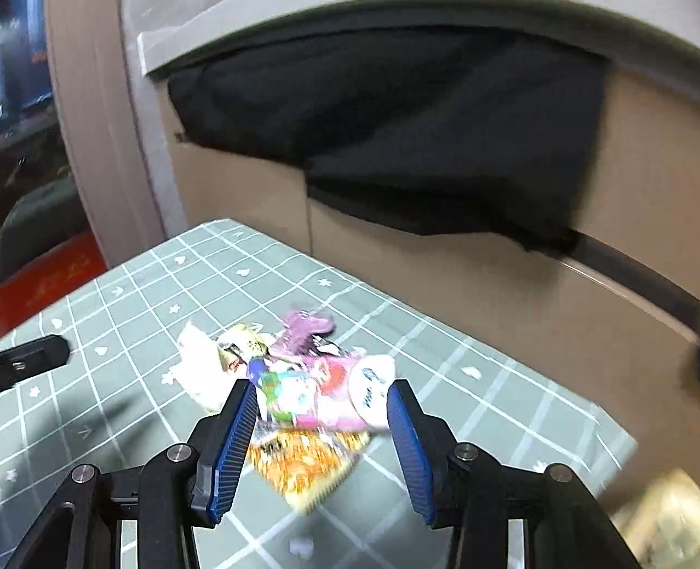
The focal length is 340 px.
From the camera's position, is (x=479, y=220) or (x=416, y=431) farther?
(x=479, y=220)

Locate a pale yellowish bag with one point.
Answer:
[679, 538]

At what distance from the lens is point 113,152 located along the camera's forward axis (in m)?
0.571

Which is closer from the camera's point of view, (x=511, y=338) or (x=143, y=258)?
(x=511, y=338)

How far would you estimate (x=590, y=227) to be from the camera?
19.5 cm

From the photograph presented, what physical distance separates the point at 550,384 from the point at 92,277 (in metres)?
1.720

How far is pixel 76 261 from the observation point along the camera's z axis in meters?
1.395

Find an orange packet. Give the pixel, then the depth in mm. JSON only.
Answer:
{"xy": [307, 458], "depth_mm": 204}

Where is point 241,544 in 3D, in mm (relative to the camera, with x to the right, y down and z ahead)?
(-63, 160, 154)

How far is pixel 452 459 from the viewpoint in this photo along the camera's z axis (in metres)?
0.072

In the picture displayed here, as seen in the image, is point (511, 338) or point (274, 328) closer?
point (511, 338)

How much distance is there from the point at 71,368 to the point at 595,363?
499mm

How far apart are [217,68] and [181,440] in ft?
1.524

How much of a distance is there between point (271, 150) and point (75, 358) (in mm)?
336

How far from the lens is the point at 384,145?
27.0cm

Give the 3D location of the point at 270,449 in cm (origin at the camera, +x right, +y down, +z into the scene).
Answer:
(-5.4, 11.4, 20.9)

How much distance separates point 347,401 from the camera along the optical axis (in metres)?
0.214

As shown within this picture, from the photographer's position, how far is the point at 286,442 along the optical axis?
8.40 inches

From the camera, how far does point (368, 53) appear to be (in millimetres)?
234
